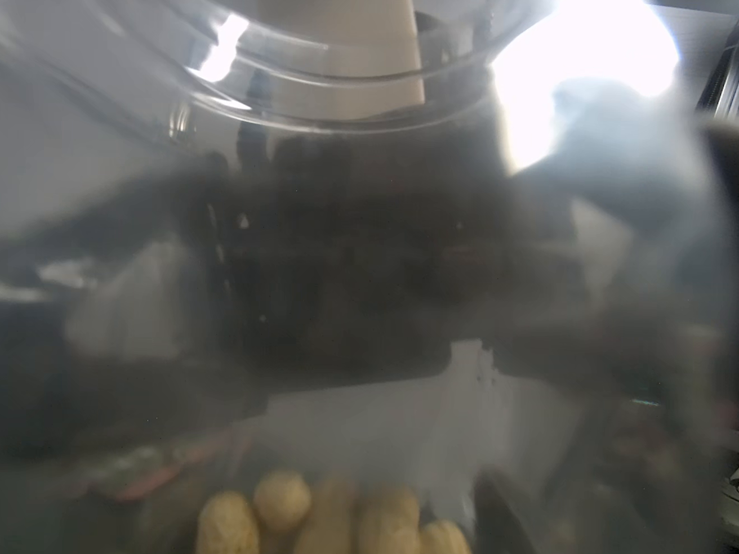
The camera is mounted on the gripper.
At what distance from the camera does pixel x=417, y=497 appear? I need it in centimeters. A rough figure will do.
10 cm.

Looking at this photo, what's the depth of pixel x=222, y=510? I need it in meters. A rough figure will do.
It's 0.08 m away.

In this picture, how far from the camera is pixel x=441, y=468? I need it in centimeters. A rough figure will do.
About 11 cm from the camera.

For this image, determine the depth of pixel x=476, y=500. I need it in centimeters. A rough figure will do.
Estimated at 11 cm.

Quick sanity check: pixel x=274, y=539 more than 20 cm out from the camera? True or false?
false

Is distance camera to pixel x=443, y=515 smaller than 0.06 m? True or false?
false

